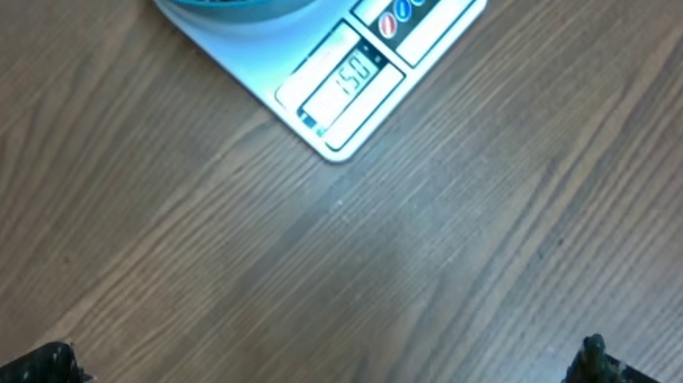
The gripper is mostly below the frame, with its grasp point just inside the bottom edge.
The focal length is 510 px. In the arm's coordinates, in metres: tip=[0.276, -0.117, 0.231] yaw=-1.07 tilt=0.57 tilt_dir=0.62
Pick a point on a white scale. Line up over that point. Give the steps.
White scale: at (333, 60)
Going straight down, the gripper lands at: (354, 285)
Error right in the image ≈ -0.014 m
Error up in the image ≈ 0.142 m
Image right, in the arm's axes = (cos(yaw), sin(yaw)) = (cos(-1.07), sin(-1.07)) = (0.480, -0.877)
Image up, in the arm's axes = (-sin(yaw), cos(yaw)) = (0.877, 0.480)
Move = error right × image right + error up × image up = -0.014 × (0.480, -0.877) + 0.142 × (0.877, 0.480) = (0.118, 0.080) m
Target = tip + move = (0.276, -0.117) + (0.118, 0.080) = (0.394, -0.037) m
Length of the move = √(0.118² + 0.080²) = 0.143 m
Lined up already (within 0.02 m)? 0.143 ≥ 0.02, so no
